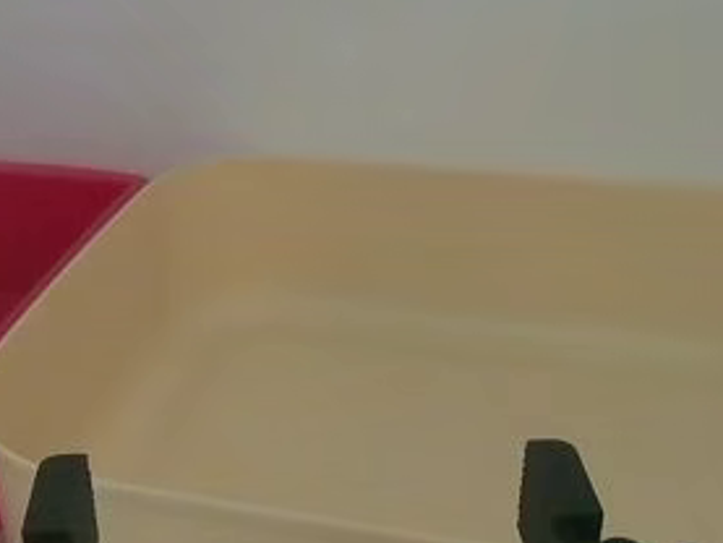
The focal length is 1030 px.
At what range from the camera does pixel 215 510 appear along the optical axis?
0.868 feet

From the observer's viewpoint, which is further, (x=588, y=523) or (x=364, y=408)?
(x=364, y=408)

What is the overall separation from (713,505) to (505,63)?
20.1 centimetres

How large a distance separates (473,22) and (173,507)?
0.890ft

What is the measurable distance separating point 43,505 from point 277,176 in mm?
343

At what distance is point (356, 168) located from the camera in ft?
1.572

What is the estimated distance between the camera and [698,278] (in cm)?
47.8

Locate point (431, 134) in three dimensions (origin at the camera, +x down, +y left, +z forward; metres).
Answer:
(-0.063, -0.031, 0.479)

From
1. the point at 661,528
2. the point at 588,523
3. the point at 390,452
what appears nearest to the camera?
the point at 588,523

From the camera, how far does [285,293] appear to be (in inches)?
19.94

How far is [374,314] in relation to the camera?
1.644ft

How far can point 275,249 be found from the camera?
1.641ft

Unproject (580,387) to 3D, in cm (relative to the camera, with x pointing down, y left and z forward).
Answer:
(5.0, -9.4, 46.2)

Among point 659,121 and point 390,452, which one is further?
point 659,121

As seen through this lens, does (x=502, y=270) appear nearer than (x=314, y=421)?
No

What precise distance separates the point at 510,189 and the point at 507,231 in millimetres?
20

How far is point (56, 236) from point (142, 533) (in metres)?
0.247

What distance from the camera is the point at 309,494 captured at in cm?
39.0

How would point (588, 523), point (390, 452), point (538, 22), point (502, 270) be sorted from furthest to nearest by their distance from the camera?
point (502, 270), point (538, 22), point (390, 452), point (588, 523)

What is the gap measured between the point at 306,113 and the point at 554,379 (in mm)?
165

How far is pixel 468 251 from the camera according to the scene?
1.600 ft

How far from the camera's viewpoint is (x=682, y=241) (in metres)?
0.473

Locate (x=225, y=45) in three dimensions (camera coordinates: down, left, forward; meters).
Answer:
(-0.105, 0.063, 0.472)
